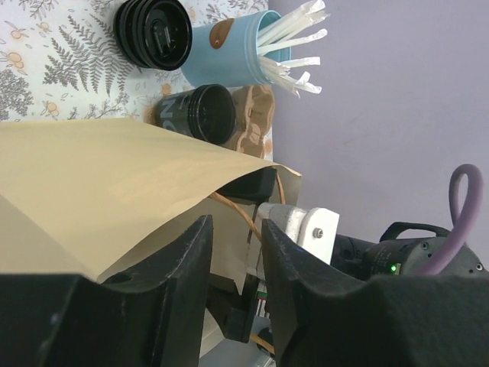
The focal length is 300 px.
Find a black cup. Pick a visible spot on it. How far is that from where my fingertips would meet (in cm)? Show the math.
Where the fingertips would meet: pixel (235, 222), depth ≈ 14.9 cm
Black cup: pixel (208, 101), depth ≈ 45.1 cm
Forward = object depth - fingertip depth = 45.1 - 14.9 = 30.2 cm
Right of the fingertips ≈ -4.4 cm
Down from the fingertips ≈ -14.6 cm
Distance = √(forward² + right² + down²) = √(30.2² + (-4.4)² + (-14.6)²) = 33.8 cm
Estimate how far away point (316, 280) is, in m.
0.071
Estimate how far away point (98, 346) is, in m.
0.036
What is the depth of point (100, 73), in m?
0.402
